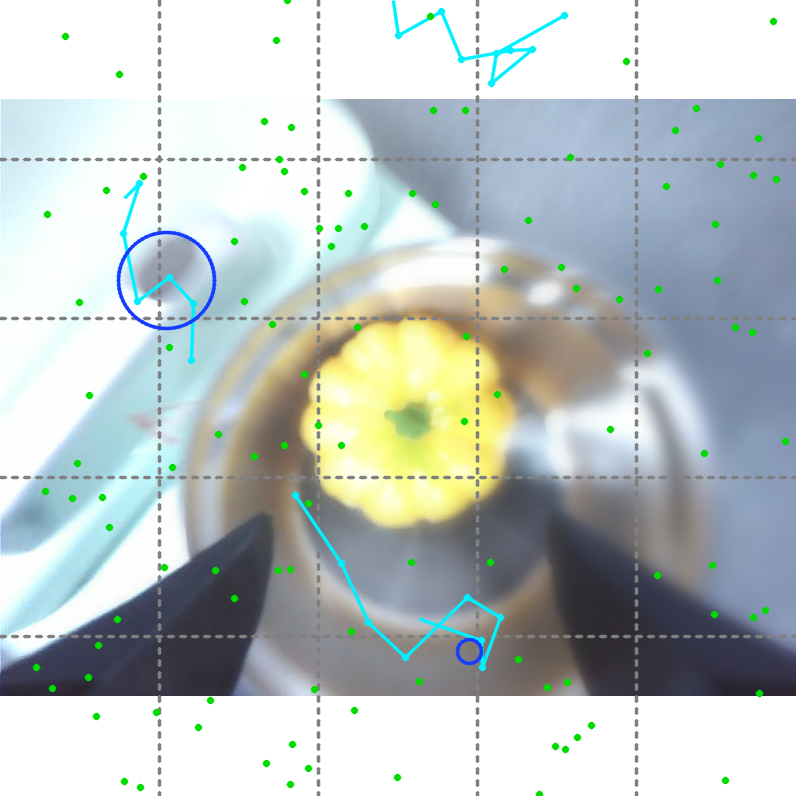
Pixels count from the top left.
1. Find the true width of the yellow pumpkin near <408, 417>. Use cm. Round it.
I'd say 7 cm.
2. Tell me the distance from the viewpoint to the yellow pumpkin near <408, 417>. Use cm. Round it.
The depth is 19 cm.
